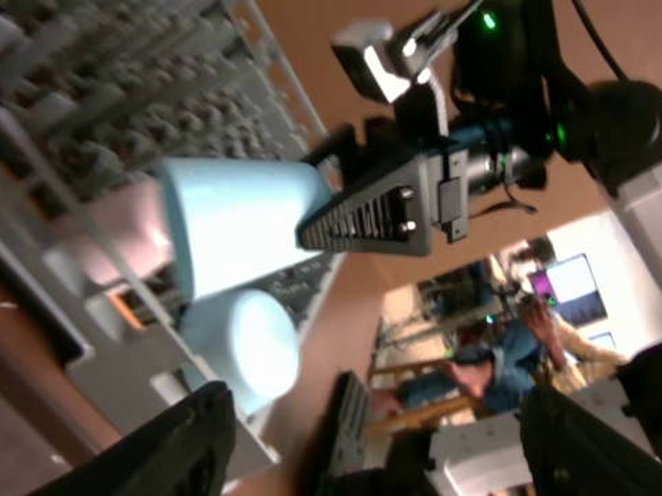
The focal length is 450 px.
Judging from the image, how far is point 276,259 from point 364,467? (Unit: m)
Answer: I get 0.458 meters.
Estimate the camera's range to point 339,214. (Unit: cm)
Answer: About 23.8 centimeters.
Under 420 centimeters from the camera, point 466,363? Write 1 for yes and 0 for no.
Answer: 1
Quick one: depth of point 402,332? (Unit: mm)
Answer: It's 2944 millimeters away.
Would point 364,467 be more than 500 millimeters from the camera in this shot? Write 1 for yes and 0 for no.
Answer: 1
